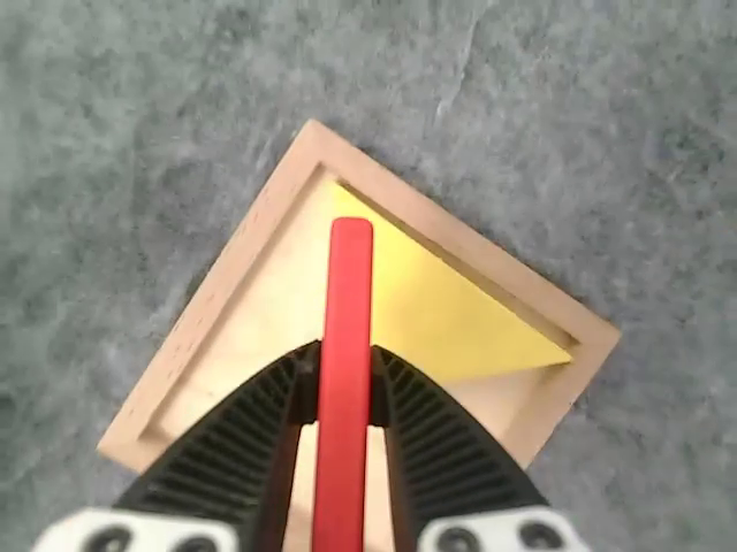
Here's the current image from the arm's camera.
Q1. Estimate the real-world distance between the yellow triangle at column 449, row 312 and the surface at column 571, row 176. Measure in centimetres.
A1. About 5.9 centimetres.

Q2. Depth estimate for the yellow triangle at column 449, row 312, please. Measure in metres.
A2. About 0.165 metres.

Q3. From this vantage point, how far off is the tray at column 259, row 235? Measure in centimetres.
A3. About 16.3 centimetres.

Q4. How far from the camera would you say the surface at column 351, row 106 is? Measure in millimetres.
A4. About 163 millimetres.

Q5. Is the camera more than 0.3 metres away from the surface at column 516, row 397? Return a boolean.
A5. False

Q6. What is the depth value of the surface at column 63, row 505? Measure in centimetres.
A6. About 17.4 centimetres.

